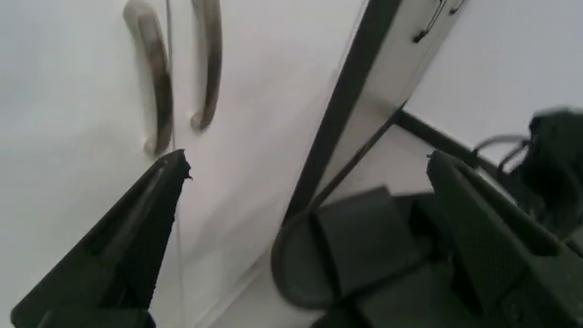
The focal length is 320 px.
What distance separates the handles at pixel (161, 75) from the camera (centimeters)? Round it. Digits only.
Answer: 20
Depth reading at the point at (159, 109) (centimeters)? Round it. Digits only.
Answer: 21
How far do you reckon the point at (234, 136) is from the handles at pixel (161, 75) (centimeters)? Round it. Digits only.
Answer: 13
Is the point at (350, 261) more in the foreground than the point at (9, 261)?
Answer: no
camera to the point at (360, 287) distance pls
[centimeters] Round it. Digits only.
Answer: 28
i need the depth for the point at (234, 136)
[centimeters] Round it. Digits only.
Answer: 33
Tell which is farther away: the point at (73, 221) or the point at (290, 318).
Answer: point at (290, 318)
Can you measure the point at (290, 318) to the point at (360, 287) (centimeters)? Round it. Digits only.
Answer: 64
